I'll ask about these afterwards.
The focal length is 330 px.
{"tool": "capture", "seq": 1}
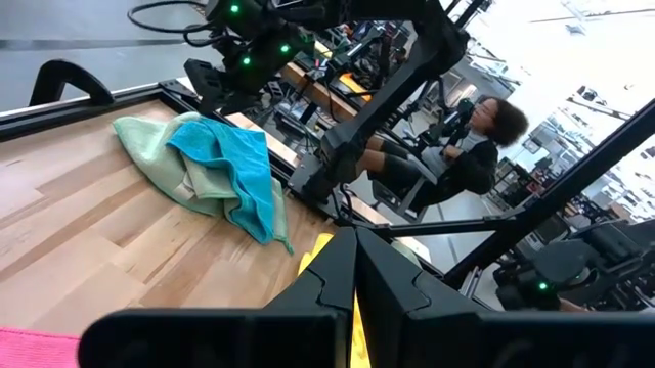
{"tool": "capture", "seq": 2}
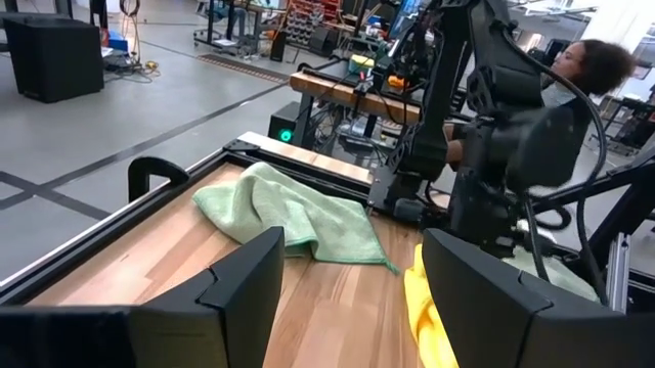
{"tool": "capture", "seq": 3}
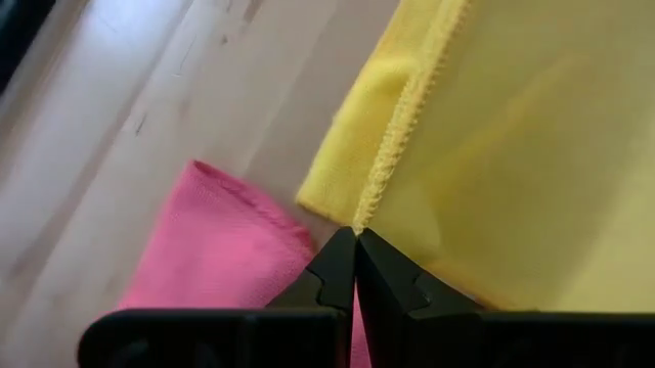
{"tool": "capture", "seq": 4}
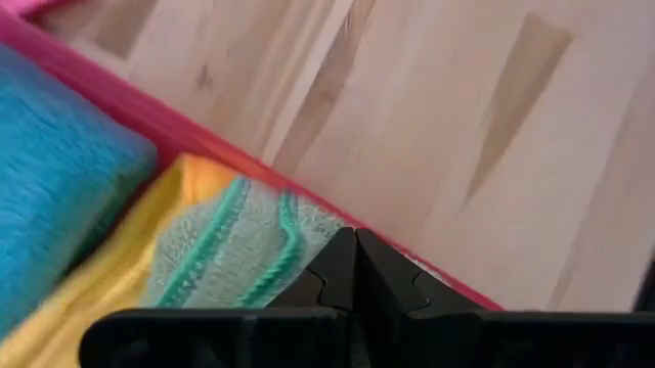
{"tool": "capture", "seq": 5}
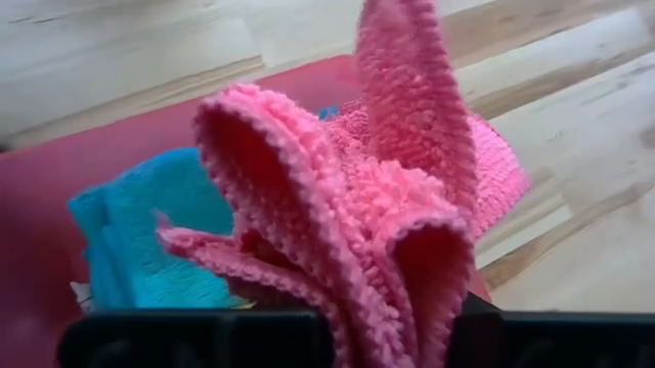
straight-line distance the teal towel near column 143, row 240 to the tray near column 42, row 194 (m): 0.074
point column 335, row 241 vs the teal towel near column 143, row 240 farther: teal towel near column 143, row 240
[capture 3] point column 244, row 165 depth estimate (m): 0.184
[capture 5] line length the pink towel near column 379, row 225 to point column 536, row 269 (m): 0.205
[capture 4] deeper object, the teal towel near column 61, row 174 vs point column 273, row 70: point column 273, row 70
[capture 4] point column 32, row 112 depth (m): 0.121
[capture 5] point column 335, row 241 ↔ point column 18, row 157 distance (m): 0.209
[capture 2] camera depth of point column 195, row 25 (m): 5.550
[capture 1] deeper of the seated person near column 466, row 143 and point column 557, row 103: point column 557, row 103
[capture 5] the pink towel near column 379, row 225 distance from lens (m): 0.071
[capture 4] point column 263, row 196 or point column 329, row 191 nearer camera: point column 263, row 196
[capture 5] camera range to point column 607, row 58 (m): 0.268
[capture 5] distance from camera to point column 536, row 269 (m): 0.223
